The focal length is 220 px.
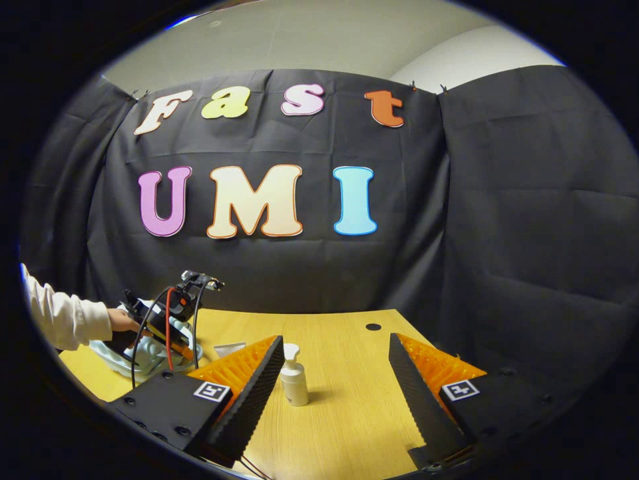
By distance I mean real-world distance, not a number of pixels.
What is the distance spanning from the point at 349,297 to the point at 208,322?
22.32 inches

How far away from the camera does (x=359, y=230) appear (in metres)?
0.816

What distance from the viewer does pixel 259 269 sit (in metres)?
0.791

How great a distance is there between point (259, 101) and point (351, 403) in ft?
4.192

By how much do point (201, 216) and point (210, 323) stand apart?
460 millimetres

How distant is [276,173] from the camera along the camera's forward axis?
786 millimetres

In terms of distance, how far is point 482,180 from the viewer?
0.688 m

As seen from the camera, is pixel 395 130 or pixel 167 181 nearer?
pixel 167 181

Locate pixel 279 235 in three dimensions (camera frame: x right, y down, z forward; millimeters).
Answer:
(-150, -21, 786)

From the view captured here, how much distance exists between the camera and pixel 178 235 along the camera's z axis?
0.739 metres

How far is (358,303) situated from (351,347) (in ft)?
0.960

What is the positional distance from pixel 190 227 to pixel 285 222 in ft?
1.297

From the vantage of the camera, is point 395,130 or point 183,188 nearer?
point 183,188

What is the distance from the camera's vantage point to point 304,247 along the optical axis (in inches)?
31.33

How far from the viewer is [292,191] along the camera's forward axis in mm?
792

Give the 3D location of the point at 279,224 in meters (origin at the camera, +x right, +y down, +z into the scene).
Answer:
(-0.148, -0.066, 0.785)

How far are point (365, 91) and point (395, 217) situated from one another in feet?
2.637

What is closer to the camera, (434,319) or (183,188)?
(183,188)

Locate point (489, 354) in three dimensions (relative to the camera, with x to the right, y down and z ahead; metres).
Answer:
(0.656, 0.508, 0.517)

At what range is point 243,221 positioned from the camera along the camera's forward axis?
77.0cm

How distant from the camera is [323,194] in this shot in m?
0.808
